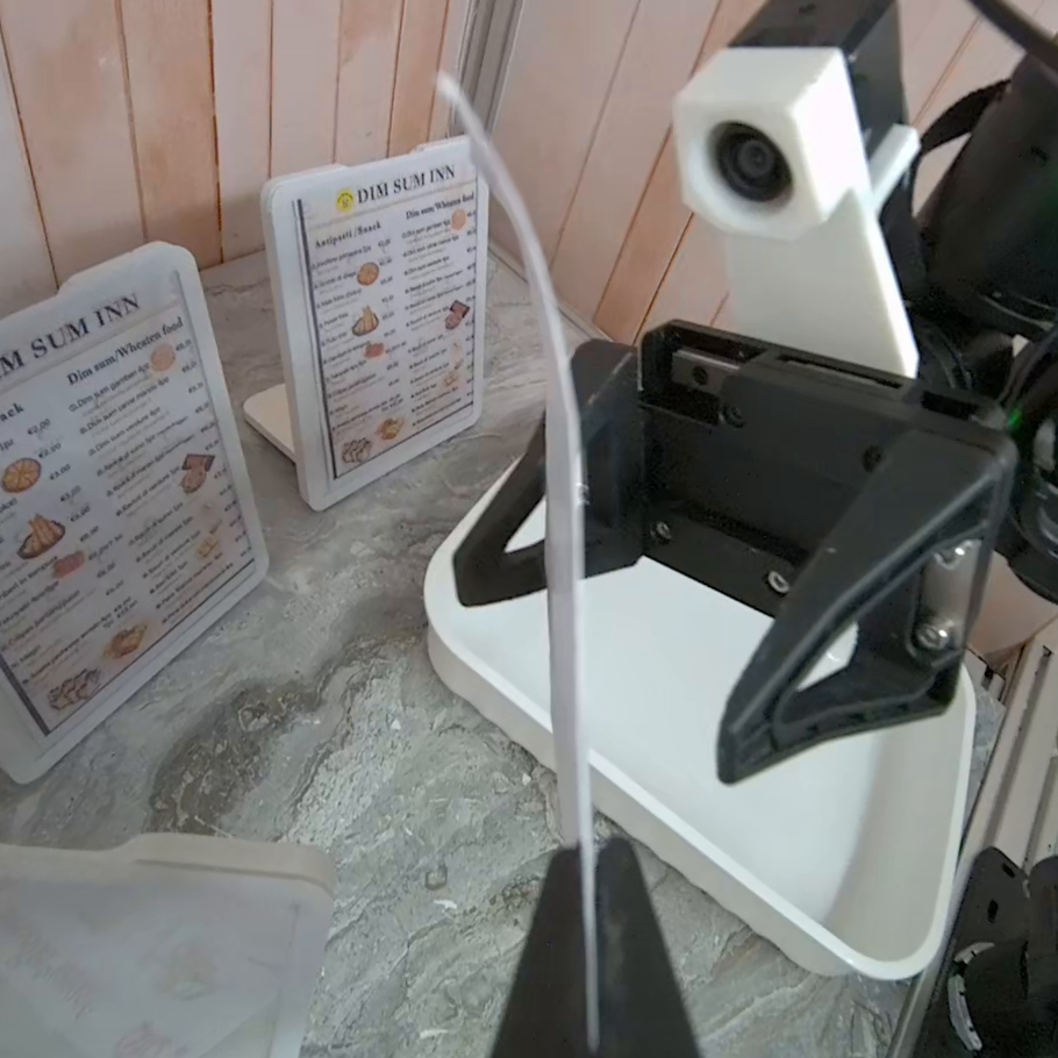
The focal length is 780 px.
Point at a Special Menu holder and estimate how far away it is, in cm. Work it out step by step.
Location: (376, 249)
Endpoints: (362, 485), (369, 165)
Size in pixels = √((369 − 362)² + (485 − 165)²) = 320 px
Physical size ≈ 21.2 cm
Depth = focal length × physical size ÷ size in pixels = 780 × 21.2 ÷ 320 = 51.7 cm
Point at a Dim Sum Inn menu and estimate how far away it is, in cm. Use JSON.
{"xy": [20, 466], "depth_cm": 33.8}
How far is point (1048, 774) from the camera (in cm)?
60.5
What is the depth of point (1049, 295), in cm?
21.6
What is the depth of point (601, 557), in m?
0.229
